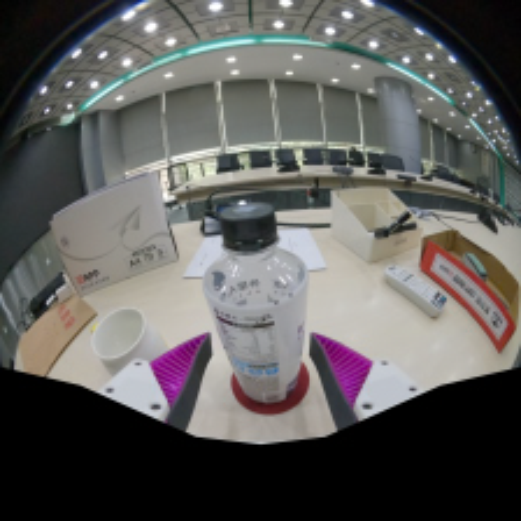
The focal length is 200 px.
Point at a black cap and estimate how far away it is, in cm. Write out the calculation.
Pixel: (247, 226)
Edges: (222, 225), (275, 225)
Size in the image = 275 - 222 = 53 px
Physical size ≈ 2.7 cm
Depth = focal length · physical size / size in the image = 200 · 2.7 / 53 = 10.2 cm
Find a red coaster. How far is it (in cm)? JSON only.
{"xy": [270, 408], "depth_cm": 17.2}
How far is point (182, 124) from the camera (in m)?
3.79
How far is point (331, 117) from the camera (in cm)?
428.7
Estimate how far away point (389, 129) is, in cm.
301.4
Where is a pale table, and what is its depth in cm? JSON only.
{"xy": [350, 298], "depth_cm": 31.1}
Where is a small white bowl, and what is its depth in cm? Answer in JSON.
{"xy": [119, 333], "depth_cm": 20.4}
